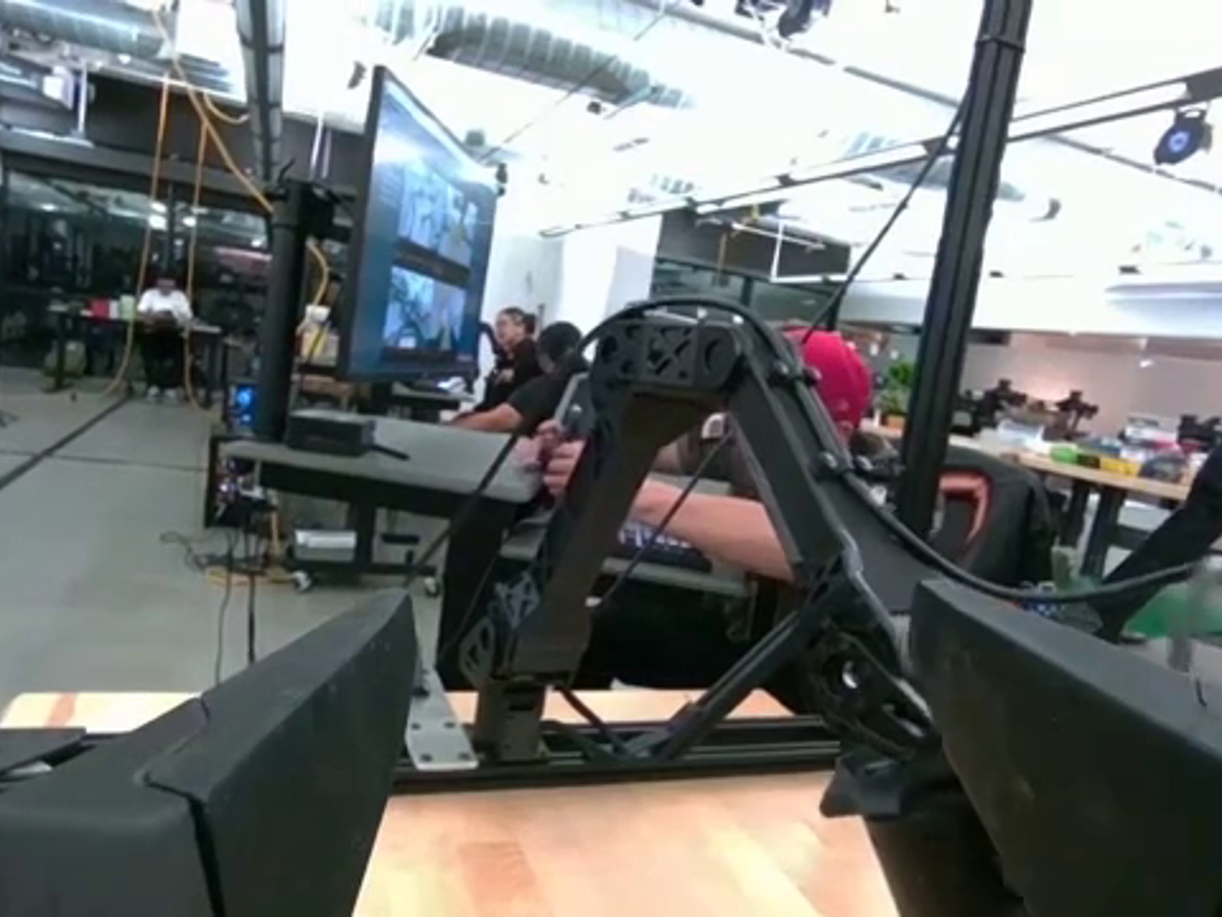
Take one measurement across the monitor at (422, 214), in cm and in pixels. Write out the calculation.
Physical span: about 41.3 cm
Edges: (404, 378), (434, 118)
Span in the image = sqrt((434 - 404)^2 + (378 - 118)^2) = 262 px
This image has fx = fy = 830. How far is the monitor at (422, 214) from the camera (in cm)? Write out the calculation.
Distance from the camera = focal length * physical span / span in the image = 830 * 41.3 / 262 = 130.8 cm
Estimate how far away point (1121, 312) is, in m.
5.471
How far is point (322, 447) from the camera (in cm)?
124.9
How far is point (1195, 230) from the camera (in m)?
5.354
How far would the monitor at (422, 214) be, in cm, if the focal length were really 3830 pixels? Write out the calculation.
Distance from the camera = focal length * physical span / span in the image = 3830 * 41.3 / 262 = 603.7 cm
